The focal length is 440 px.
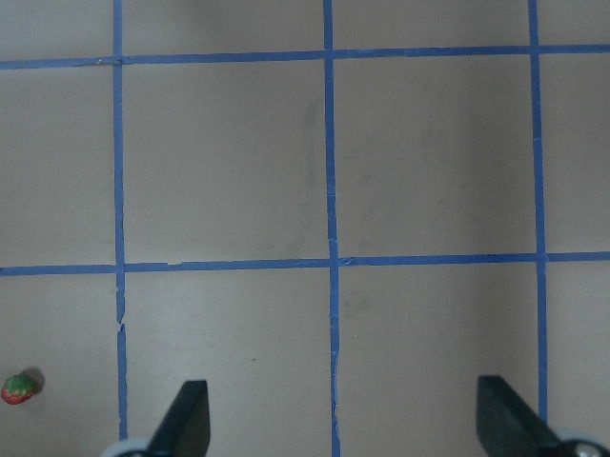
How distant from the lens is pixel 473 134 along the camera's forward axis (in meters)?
0.505

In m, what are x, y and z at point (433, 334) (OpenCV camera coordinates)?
(0.145, 0.120, 0.506)

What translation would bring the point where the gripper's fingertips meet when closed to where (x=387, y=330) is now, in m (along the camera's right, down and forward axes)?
(0.080, 0.058, 0.345)

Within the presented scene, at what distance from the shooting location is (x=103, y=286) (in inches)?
19.90

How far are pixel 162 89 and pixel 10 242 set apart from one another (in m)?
0.247

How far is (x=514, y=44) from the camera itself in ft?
1.654

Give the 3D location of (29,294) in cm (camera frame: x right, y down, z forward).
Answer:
(-31.8, 7.4, 50.5)

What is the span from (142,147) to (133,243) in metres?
0.110

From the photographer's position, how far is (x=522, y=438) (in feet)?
0.373

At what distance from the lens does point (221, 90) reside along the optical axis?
505 mm

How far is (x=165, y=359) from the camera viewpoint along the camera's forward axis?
1.660 feet

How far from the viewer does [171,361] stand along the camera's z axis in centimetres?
50.6

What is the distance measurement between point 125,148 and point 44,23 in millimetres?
172

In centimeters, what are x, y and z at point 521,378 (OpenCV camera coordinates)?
(24.7, 17.0, 50.6)

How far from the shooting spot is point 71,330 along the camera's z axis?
19.91 inches

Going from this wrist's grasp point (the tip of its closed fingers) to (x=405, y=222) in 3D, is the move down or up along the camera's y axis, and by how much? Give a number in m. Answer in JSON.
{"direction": "up", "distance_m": 0.066}

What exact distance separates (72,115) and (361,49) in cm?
33.9

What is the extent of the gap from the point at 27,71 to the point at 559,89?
0.610m

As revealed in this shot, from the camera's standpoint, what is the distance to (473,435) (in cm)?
50.6

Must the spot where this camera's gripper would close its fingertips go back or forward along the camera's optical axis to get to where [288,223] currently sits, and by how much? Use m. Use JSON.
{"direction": "forward", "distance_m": 0.345}

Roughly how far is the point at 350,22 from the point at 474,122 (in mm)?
182

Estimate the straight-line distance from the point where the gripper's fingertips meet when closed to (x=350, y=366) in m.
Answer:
0.361
